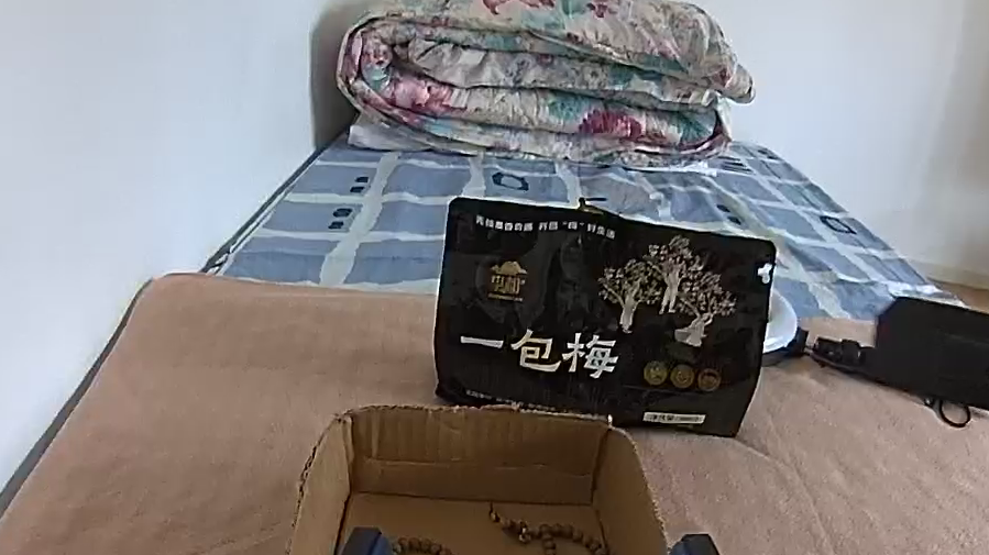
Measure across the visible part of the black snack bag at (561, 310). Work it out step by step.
True size ≈ 23.4 cm
Edges: (439, 295), (763, 335)
Size in pixels = √((763 − 439)² + (335 − 295)²) = 326 px
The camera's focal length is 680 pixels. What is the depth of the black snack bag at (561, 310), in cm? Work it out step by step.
Distance from the camera = focal length × true size / size in pixels = 680 × 23.4 / 326 = 48.8 cm
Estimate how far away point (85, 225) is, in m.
0.453
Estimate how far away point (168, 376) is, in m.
0.486
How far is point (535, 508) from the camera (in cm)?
41.1
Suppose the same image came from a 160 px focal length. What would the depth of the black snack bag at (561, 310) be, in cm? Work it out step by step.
Distance from the camera = focal length × true size / size in pixels = 160 × 23.4 / 326 = 11.5 cm
